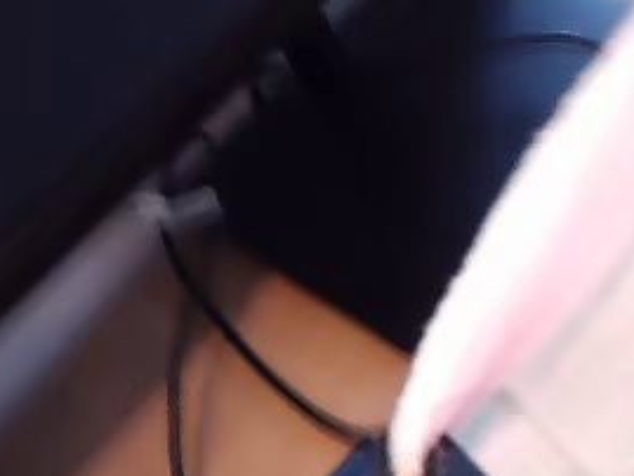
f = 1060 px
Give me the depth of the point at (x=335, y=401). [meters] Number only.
0.387
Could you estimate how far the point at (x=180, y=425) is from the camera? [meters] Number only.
0.417
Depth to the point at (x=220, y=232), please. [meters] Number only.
0.480
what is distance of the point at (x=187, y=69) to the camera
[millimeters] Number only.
338
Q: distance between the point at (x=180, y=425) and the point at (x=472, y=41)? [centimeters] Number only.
20.8
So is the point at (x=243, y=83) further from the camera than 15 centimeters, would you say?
Yes
